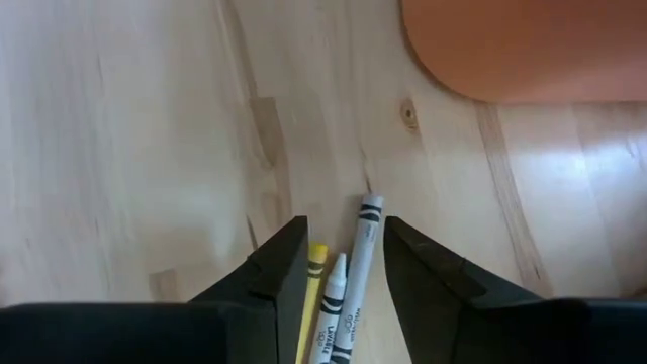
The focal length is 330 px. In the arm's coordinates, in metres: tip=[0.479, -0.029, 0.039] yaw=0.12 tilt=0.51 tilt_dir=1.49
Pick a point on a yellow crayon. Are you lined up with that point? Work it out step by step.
Yellow crayon: at (317, 252)
Going straight down, the gripper lands at: (336, 234)
Offset right in the image: about -0.009 m
Offset up in the image: about -0.008 m
Image right, in the arm's axes = (cos(yaw), sin(yaw)) = (cos(0.12), sin(0.12)) = (0.993, 0.120)
Image up, in the arm's axes = (-sin(yaw), cos(yaw)) = (-0.120, 0.993)
Move = offset right * image right + offset up * image up = -0.009 * (0.993, 0.120) + (-0.008) * (-0.120, 0.993) = (-0.008, -0.009) m
New position = tip + move = (0.479, -0.029) + (-0.008, -0.009) = (0.471, -0.038) m
Distance to move = sqrt((-0.008)^2 + (-0.009)^2) = 0.012 m
Lined up (within 0.02 m)? 0.012 < 0.02, so yes
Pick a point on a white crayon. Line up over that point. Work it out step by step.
White crayon: at (374, 201)
Going straight down, the gripper lands at: (336, 234)
Offset right in the image: about 0.016 m
Offset up in the image: about 0.013 m
Image right, in the arm's axes = (cos(yaw), sin(yaw)) = (cos(0.12), sin(0.12)) = (0.993, 0.120)
Image up, in the arm's axes = (-sin(yaw), cos(yaw)) = (-0.120, 0.993)
Move = offset right * image right + offset up * image up = 0.016 * (0.993, 0.120) + 0.013 * (-0.120, 0.993) = (0.014, 0.015) m
New position = tip + move = (0.479, -0.029) + (0.014, 0.015) = (0.493, -0.014) m
Distance to move = sqrt(0.014^2 + 0.015^2) = 0.021 m
Lined up before moving (within 0.02 m)? 0.021 >= 0.02, so no
